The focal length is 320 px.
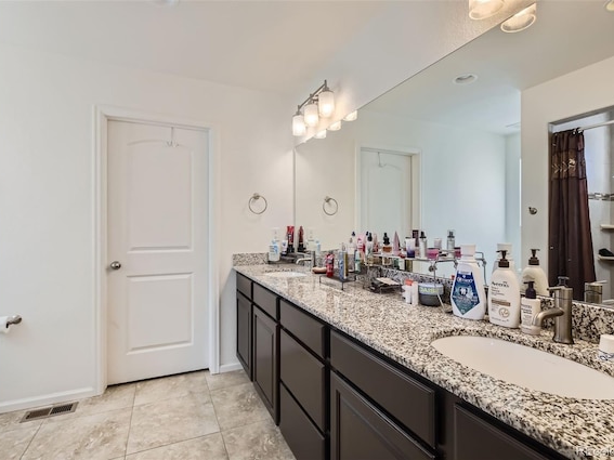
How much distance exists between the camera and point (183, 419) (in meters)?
1.95

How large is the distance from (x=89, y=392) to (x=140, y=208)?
134 centimetres

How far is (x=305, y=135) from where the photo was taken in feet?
8.81

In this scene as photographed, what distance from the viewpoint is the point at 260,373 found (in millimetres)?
1960

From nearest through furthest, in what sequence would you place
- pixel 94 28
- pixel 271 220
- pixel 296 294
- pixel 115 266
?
pixel 296 294, pixel 94 28, pixel 115 266, pixel 271 220

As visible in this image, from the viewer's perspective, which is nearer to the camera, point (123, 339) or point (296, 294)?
point (296, 294)

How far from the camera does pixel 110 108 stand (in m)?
2.26

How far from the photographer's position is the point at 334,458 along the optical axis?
1.16 meters

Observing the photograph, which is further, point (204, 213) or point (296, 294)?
point (204, 213)

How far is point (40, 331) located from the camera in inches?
82.6

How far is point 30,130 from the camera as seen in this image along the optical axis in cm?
206

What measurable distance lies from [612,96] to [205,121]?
2.39 metres

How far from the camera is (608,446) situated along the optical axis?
0.48 meters

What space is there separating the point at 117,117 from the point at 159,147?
0.34 metres

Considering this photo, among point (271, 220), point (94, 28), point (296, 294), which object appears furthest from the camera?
point (271, 220)

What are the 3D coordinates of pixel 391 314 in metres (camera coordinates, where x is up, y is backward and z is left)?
(-0.32, -1.22, -0.32)

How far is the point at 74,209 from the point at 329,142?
73.3 inches

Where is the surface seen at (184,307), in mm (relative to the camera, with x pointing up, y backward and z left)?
(-630, -2562, 990)

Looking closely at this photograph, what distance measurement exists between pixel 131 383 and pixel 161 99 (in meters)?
2.18

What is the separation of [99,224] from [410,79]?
2201 mm

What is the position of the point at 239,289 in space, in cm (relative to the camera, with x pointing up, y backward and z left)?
(-46, -248, 52)

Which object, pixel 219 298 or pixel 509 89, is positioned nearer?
pixel 509 89

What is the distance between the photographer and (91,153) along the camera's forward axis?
86.6 inches
